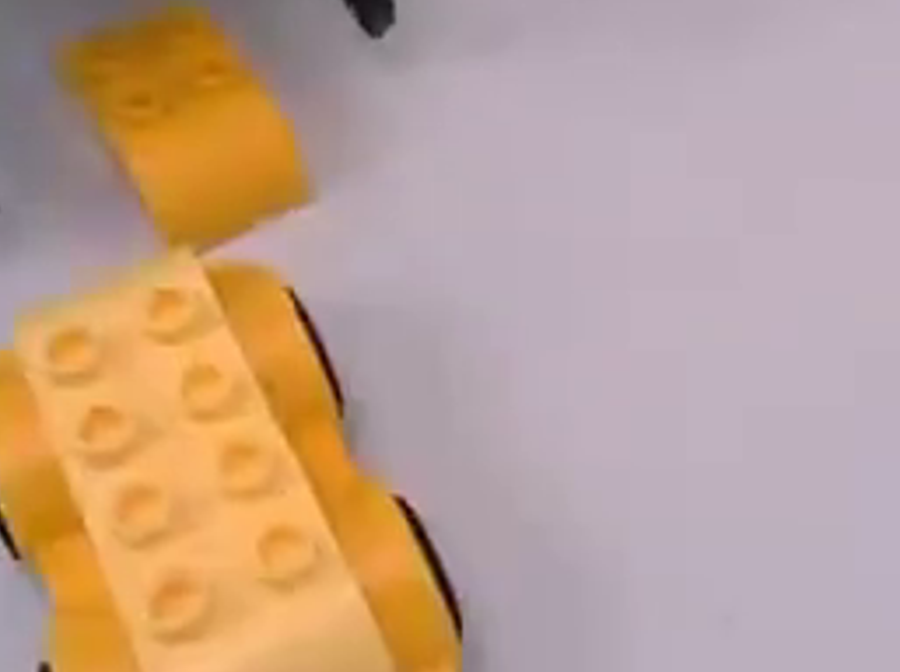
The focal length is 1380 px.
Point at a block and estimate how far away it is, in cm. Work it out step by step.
Pixel: (197, 138)
Opposite edges: (121, 164), (258, 78)
Apparent size = √((258 - 121)² + (164 - 78)²) = 162 px
Real size ≈ 3.2 cm
Depth = focal length × real size / apparent size = 1380 × 3.2 / 162 = 27.3 cm
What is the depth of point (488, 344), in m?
0.274
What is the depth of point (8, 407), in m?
0.221
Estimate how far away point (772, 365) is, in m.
0.276
